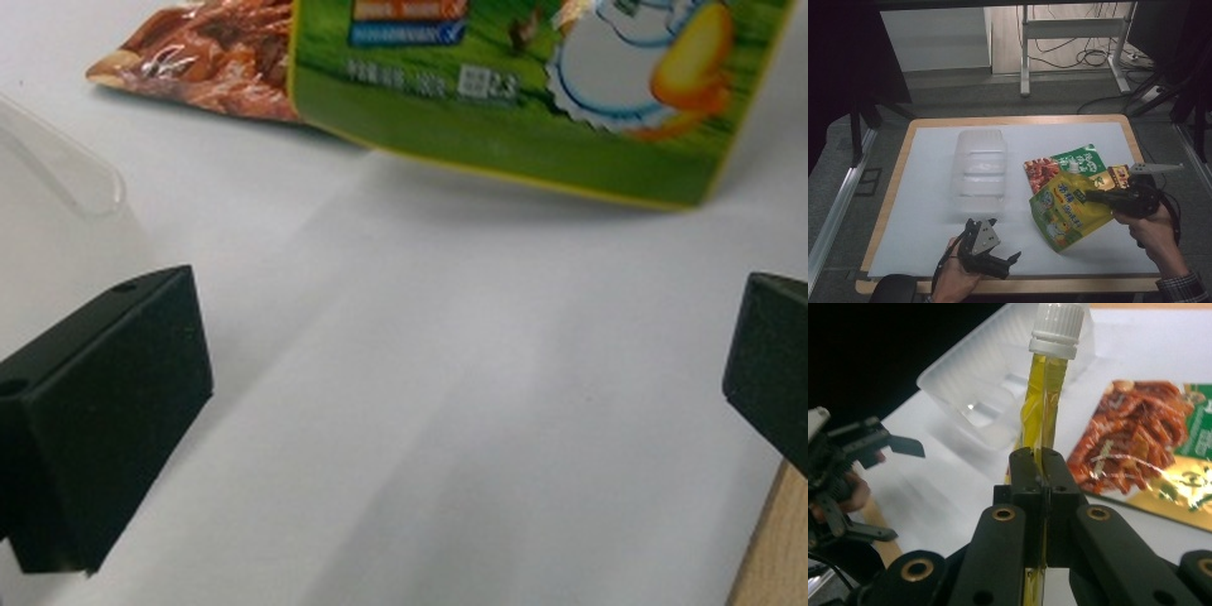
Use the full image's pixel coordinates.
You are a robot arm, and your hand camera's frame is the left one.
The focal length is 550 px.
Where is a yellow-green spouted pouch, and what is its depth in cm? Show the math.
Location: (551, 104)
Opposite edges: (293, 104), (751, 104)
Apparent size = 751 − 293 = 458 px
Physical size ≈ 15.4 cm
Depth = focal length × physical size ÷ apparent size = 550 × 15.4 ÷ 458 = 18.5 cm
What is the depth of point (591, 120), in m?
0.18
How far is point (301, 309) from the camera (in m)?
0.19
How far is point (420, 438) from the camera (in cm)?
15.6
